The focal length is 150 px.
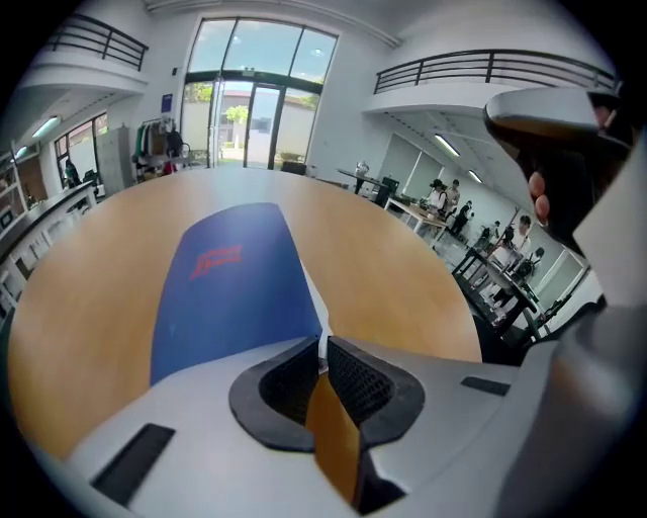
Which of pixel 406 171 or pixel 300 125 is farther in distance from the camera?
pixel 406 171

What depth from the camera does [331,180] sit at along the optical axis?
366.4cm

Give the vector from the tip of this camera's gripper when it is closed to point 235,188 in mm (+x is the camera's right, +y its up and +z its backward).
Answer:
(-225, 244, -226)

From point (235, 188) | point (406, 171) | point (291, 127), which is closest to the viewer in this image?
point (235, 188)

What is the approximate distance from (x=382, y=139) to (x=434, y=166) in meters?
2.390

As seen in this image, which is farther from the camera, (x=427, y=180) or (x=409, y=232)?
(x=427, y=180)

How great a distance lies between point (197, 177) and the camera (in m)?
0.355

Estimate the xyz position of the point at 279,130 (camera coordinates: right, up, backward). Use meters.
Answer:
(-0.924, 2.999, -2.721)

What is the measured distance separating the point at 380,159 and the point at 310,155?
6.365ft

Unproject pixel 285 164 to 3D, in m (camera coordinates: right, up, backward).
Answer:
(-0.779, 2.200, -2.996)

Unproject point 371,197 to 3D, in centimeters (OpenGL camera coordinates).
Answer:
(150.5, 195.1, -420.1)

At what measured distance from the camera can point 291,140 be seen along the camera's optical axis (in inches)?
115.85

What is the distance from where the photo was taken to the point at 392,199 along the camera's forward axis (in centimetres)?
242.7

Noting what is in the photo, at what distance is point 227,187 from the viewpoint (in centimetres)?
33.2

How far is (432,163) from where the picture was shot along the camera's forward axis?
3.887 m

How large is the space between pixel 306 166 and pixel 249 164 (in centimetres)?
137.4

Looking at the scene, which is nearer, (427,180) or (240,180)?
(240,180)

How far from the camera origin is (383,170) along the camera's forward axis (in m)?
3.808

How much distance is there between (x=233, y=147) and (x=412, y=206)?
4018 mm

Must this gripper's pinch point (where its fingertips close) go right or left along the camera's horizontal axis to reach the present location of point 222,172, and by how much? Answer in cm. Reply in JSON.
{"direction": "left", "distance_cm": 33.6}

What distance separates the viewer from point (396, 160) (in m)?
3.672

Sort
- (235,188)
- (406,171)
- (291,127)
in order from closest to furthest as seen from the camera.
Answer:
(235,188), (291,127), (406,171)

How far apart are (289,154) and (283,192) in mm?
3740

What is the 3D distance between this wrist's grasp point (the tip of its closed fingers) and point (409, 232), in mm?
407

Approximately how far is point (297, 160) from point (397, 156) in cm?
284.8

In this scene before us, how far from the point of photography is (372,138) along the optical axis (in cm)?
311.7
